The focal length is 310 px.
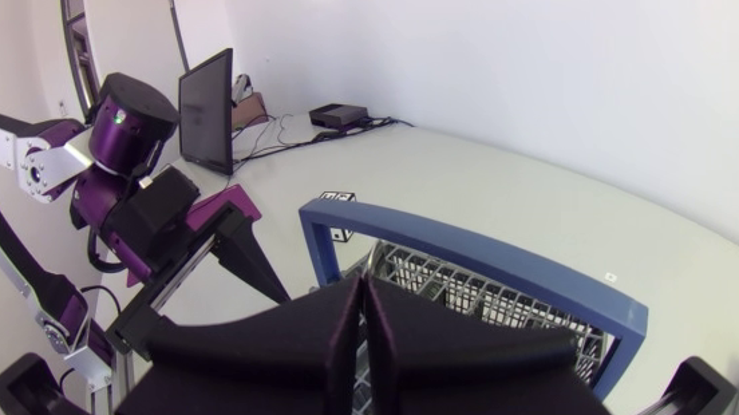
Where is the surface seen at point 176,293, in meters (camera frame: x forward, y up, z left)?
(0.445, -0.154, 0.341)

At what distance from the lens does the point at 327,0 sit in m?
0.965

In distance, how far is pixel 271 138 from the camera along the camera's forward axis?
3.703ft

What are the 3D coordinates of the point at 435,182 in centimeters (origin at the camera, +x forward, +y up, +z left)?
(61.1, 5.0, -13.5)

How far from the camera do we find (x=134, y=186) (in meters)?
0.153

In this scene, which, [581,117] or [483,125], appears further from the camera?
[483,125]

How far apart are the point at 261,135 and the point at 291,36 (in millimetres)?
568

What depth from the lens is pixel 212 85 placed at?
0.821 m

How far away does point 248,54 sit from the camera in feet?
6.258

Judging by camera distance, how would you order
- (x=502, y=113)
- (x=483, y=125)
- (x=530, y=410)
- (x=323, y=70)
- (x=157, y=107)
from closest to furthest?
1. (x=530, y=410)
2. (x=157, y=107)
3. (x=502, y=113)
4. (x=483, y=125)
5. (x=323, y=70)

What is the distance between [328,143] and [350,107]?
0.768 ft

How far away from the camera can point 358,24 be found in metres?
0.907

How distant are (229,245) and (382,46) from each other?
0.859m

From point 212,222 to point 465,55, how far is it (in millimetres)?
689

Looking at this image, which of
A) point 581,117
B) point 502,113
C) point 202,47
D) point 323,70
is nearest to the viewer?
point 581,117

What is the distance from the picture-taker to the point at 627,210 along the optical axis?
1.343 ft

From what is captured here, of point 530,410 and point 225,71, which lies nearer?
point 530,410

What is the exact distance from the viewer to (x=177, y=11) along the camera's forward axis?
5.602 feet

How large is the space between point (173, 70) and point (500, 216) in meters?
2.496

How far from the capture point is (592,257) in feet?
1.162

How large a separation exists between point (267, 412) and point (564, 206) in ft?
1.843

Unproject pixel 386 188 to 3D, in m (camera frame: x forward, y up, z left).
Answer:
(0.629, 0.040, -0.035)

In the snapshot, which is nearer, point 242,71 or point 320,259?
point 320,259
